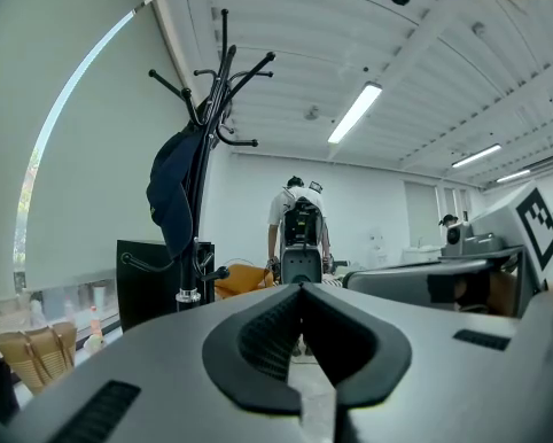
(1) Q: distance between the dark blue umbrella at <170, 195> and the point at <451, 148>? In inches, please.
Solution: 171.4 in
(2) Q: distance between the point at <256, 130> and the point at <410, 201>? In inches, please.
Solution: 144.2 in
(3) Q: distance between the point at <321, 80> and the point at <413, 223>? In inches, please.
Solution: 139.5 in
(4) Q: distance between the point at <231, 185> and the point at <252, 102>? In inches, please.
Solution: 57.9 in
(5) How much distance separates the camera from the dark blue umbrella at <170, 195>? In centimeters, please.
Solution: 31.1 cm
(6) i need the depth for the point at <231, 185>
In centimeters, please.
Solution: 304.4 cm
